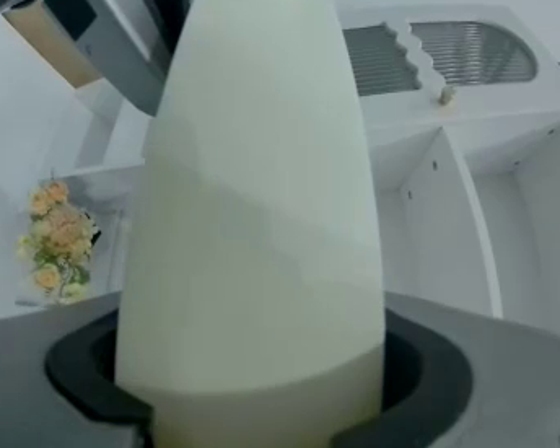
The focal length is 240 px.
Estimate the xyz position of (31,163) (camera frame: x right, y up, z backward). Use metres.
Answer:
(-0.579, 0.107, -0.397)

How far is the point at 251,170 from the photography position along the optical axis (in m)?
0.06

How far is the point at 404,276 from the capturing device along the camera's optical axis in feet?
1.60

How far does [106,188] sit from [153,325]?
54.2 cm

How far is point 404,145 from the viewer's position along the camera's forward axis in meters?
0.35

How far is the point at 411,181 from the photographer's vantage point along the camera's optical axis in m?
0.45

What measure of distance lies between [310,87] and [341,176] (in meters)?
0.03

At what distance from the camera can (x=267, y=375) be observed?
53mm

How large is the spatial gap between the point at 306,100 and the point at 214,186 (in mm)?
40

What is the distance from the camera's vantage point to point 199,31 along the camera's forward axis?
3.08 inches

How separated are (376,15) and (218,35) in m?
0.47

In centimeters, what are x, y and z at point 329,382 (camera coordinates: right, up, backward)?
(1.2, -3.6, -5.4)

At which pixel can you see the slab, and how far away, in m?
[258, 193], 0.063 m

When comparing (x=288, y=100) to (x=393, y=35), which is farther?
(x=393, y=35)

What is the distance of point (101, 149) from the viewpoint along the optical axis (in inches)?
21.10

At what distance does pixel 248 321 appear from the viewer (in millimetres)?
56

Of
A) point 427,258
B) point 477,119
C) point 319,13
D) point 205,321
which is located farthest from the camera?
point 427,258

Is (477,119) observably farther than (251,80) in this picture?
Yes
